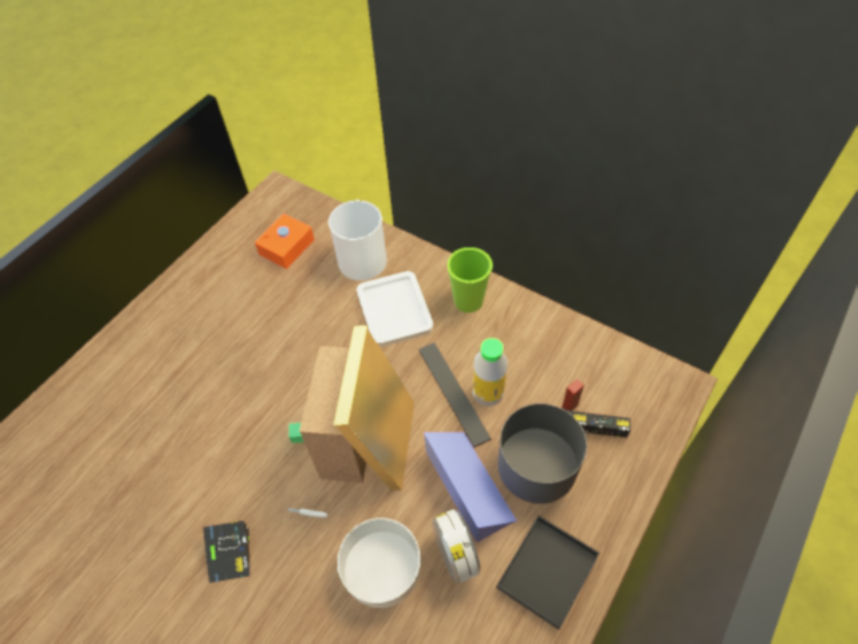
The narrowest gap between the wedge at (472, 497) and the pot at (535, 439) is 0.5 in.
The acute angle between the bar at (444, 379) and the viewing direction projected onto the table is 23 degrees.
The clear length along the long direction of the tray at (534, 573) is 4.1 in.
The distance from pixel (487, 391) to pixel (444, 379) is 3.4 in.
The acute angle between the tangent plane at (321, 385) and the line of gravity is 90 degrees.
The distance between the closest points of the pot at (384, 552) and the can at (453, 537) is 1.1 in.
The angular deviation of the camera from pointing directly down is 35 degrees.
